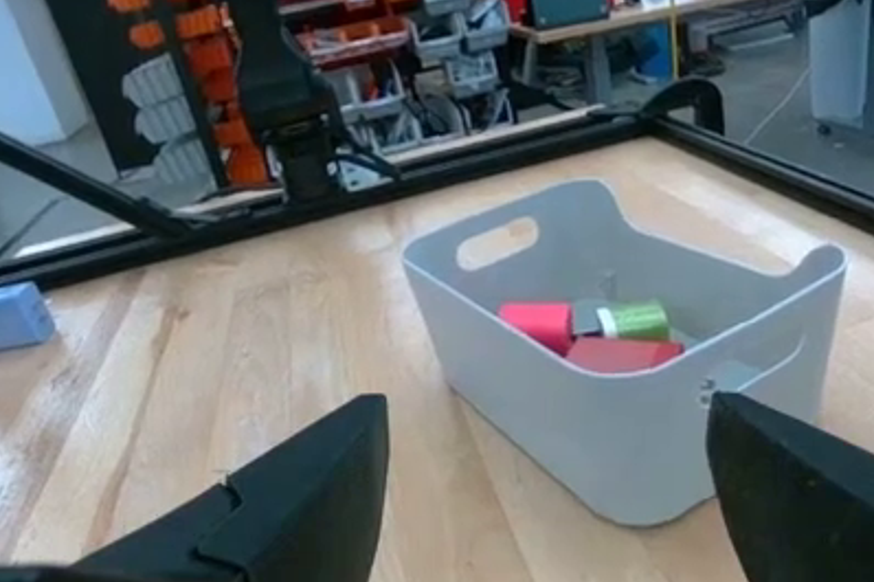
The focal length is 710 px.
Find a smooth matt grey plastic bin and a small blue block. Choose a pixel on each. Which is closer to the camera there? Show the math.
Smooth matt grey plastic bin: pixel (609, 427), depth ≈ 25.8 cm
Small blue block: pixel (3, 315), depth ≈ 56.6 cm
Depths: 25.8 < 56.6
Answer: smooth matt grey plastic bin
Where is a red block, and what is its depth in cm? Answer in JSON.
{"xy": [609, 354], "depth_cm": 35.5}
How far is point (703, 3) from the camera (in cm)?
232.8
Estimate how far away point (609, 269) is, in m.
0.44
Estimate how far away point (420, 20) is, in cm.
231.3
